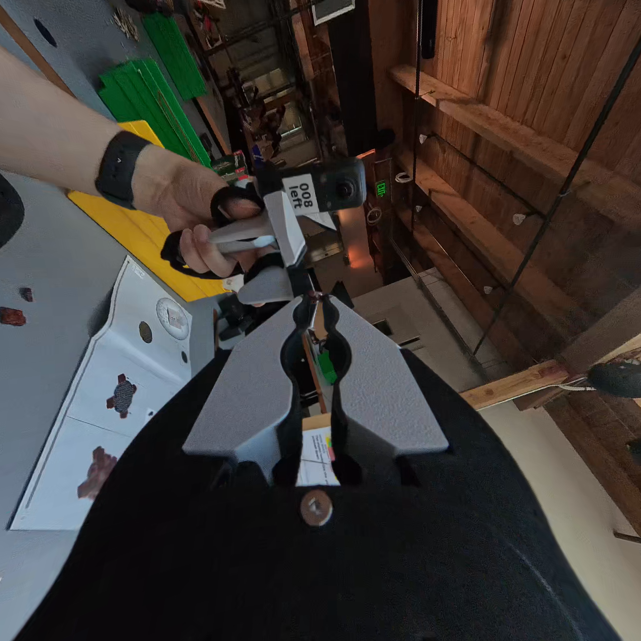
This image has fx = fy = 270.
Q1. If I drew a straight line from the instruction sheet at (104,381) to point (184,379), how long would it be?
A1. 14 centimeters.

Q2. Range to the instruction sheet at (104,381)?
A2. 33 centimeters.

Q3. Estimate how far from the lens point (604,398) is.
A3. 291 centimeters.

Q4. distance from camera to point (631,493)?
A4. 290 centimeters.

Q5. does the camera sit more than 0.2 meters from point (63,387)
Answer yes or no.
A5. Yes.

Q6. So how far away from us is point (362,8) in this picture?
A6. 362 centimeters.

